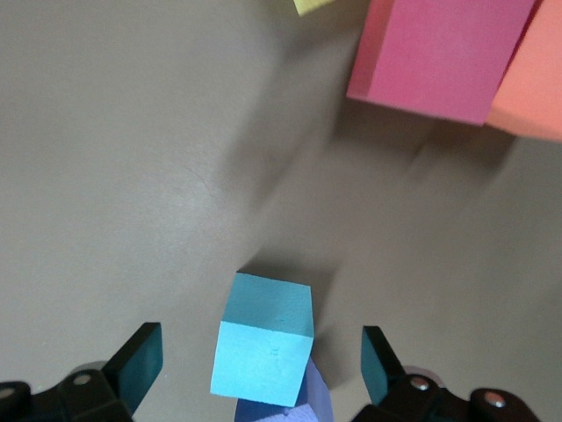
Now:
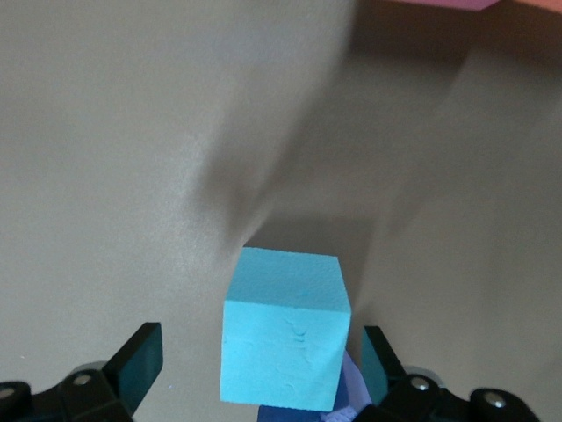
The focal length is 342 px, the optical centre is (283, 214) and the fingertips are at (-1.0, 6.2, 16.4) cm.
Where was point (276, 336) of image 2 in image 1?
[256, 350]
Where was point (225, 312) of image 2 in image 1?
[220, 329]
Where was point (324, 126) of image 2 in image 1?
[309, 187]
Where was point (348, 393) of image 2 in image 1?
[307, 394]
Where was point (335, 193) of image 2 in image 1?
[311, 239]
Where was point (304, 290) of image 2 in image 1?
[281, 316]
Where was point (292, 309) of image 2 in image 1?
[271, 331]
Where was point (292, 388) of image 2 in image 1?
[266, 388]
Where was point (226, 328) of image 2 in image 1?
[220, 341]
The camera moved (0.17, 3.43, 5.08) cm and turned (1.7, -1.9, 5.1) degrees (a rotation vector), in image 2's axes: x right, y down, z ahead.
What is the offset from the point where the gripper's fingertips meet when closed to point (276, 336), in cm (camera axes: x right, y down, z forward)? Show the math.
Same point in image 1: (256, 350)
Lens distortion: small
With the camera's turn undone = (256, 350) rotated by (-1.7, 1.9, -5.1) degrees = (280, 363)
Shift in y = 363 - 336 = 27 px
Pixels from centre = 363 - 214 = 149 px
Depth = (focal length * move down - pixels from centre * move ahead) / shift = (342 * 3.43 - 149 * 5.08) / 27 = (1173.06 - 756.92) / 27 = 416.14 / 27 = 15.4 cm
Right of the camera = (x - centre x) * depth / focal length = (276 - 283) * 15.4 / 342 = -0.3 cm
Down from the camera = (y - centre y) * depth / focal length = (336 - 214) * 15.4 / 342 = 5.5 cm
From the fingertips = (right, down, depth) - fingertips = (-0.3, 5.5, 15.4) - (-1.0, 6.2, 16.4) = (0.7, -0.7, -1.0) cm
Would the fingertips close on that exact spot? yes
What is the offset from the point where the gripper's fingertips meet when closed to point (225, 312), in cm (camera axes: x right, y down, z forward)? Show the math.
Same point in image 1: (220, 329)
Lens distortion: small
With the camera's turn undone = (220, 329) rotated by (-1.7, 1.9, -5.1) degrees = (242, 344)
Shift in y = 344 - 312 = 32 px
Pixels from centre = 344 - 214 = 130 px
Depth = (focal length * move down - pixels from centre * move ahead) / shift = (342 * 3.43 - 130 * 5.08) / 32 = (1173.06 - 660.4) / 32 = 512.66 / 32 = 16.0 cm
Right of the camera = (x - centre x) * depth / focal length = (225 - 283) * 16.0 / 342 = -2.7 cm
Down from the camera = (y - centre y) * depth / focal length = (312 - 214) * 16.0 / 342 = 4.6 cm
From the fingertips = (right, down, depth) - fingertips = (-2.7, 4.6, 16.0) - (-1.0, 6.2, 16.4) = (-1.7, -1.6, -0.4) cm
Would the fingertips close on that exact spot? maybe
